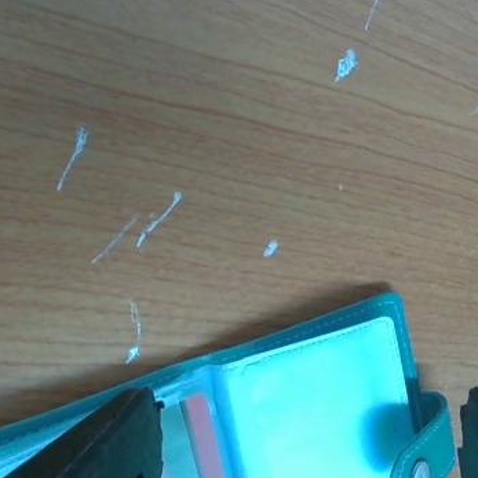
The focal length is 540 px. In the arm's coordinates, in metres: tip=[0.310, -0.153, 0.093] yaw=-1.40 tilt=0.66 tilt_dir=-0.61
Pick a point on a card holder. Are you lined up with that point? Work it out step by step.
Card holder: at (307, 442)
Spot straight below the gripper: (183, 342)
Gap right in the picture ≈ 0.036 m
Gap up in the picture ≈ -0.034 m
Picture right, in the arm's axes = (cos(yaw), sin(yaw)) = (cos(-1.40), sin(-1.40)) = (0.170, -0.985)
Picture up, in the arm's axes = (-sin(yaw), cos(yaw)) = (0.985, 0.170)
Move = gap right * picture right + gap up * picture up = 0.036 * (0.170, -0.985) + (-0.034) * (0.985, 0.170) = (-0.027, -0.041) m
Target = tip + move = (0.310, -0.153) + (-0.027, -0.041) = (0.283, -0.194) m
Length of the move = sqrt((-0.027)^2 + (-0.041)^2) = 0.049 m
Lined up (within 0.02 m)? 0.049 >= 0.02, so no
